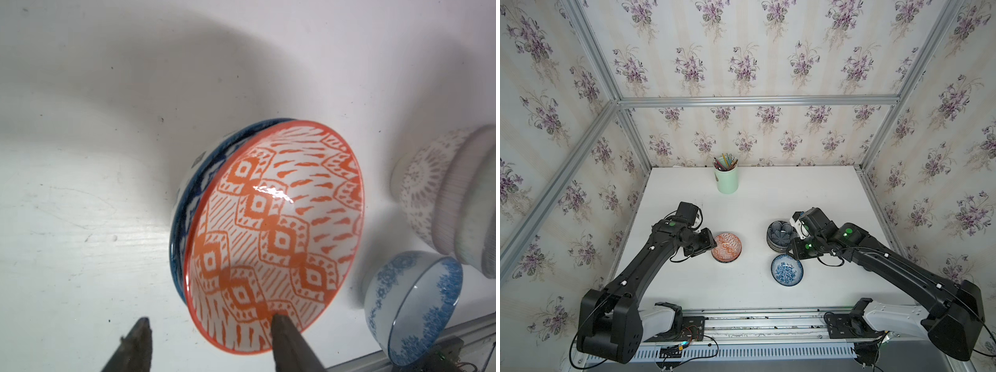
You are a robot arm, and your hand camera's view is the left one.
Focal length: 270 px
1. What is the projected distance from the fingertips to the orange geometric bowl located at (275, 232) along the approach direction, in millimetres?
92 millimetres
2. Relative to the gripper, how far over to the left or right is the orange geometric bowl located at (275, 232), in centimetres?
Right: 4.3 centimetres
